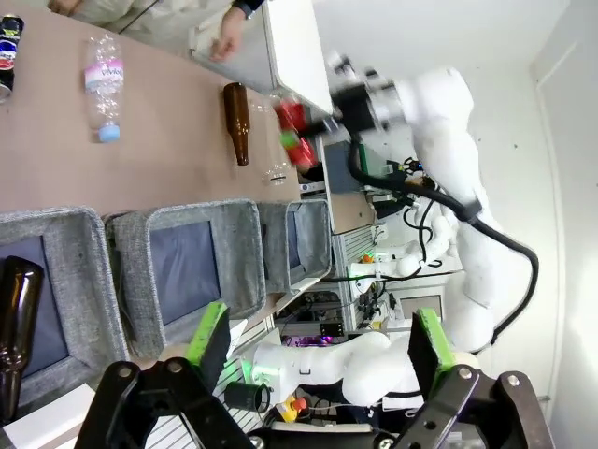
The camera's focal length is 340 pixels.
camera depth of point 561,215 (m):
2.698
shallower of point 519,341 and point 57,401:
point 57,401
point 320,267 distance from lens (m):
1.029
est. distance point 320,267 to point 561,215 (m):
3.086
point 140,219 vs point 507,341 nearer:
point 140,219
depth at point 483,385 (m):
0.089
